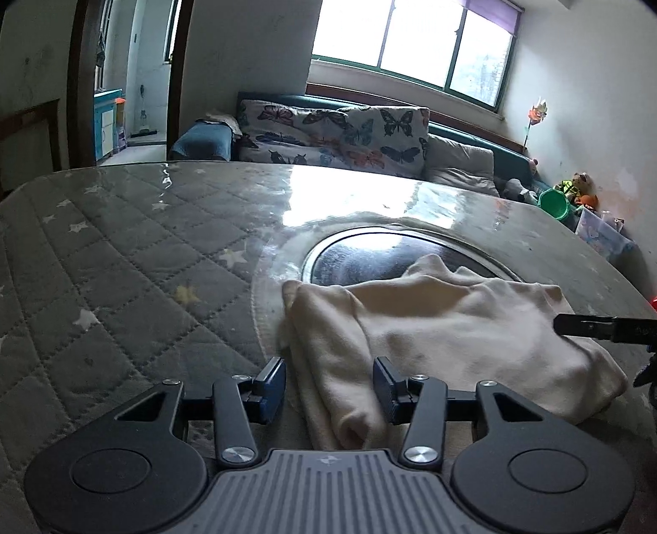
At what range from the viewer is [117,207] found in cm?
30.9

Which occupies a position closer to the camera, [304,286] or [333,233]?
[304,286]

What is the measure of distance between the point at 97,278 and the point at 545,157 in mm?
3061

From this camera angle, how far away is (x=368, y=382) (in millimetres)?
156

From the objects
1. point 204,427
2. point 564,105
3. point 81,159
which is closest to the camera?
point 204,427

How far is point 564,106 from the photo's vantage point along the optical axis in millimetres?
1878

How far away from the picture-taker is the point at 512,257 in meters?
0.379

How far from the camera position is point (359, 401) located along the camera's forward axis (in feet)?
0.474

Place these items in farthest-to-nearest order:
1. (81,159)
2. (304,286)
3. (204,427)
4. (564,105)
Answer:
(564,105) → (81,159) → (304,286) → (204,427)

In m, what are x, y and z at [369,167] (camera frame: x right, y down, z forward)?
(0.234, -0.582, 1.759)

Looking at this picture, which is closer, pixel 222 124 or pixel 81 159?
pixel 222 124

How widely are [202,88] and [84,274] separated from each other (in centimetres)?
186.5

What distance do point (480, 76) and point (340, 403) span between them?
3.437 m

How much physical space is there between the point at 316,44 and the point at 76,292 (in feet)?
8.990

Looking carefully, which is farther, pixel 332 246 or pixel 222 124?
pixel 222 124

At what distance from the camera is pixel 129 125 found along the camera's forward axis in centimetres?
320.1

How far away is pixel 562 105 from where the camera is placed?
1.890m

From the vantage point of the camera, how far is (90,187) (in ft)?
1.147

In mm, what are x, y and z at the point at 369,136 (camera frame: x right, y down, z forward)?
(236, -772, 1727)

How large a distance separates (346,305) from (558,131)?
293.1cm

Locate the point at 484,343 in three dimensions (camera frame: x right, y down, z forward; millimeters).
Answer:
(104, 50, 187)

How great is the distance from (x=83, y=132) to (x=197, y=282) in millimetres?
2304

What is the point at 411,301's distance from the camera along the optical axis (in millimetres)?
221
